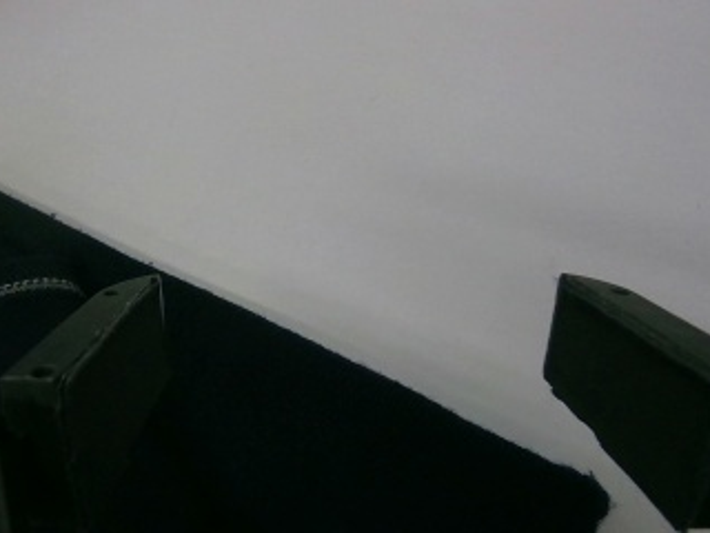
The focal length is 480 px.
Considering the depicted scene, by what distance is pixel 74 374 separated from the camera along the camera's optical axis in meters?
0.06

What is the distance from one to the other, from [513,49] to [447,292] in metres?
0.13

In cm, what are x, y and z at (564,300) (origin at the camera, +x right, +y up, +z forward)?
(3.9, -0.6, 9.4)

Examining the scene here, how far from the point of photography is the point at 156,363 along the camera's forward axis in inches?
3.53

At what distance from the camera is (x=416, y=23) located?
0.818 feet

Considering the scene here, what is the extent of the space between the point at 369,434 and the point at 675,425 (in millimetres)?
67

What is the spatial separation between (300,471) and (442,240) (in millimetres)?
91

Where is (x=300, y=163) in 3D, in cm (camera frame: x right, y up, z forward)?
(-2.3, 4.3, 20.0)

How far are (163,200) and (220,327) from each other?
2.82 inches

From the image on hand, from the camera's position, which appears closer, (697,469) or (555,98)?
(697,469)

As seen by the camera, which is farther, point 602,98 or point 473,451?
point 602,98

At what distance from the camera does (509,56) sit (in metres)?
0.23

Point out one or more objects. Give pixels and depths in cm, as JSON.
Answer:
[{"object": "dark knit", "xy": [287, 425], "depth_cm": 12.8}, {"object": "white sheet", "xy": [398, 134], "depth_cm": 20.3}]

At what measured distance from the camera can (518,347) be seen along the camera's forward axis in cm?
14.7

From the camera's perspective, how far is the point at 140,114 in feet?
0.76

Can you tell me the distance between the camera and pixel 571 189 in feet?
0.58

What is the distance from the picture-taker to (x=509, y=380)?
0.14m

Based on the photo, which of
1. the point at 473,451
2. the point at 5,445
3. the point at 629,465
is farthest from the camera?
the point at 473,451
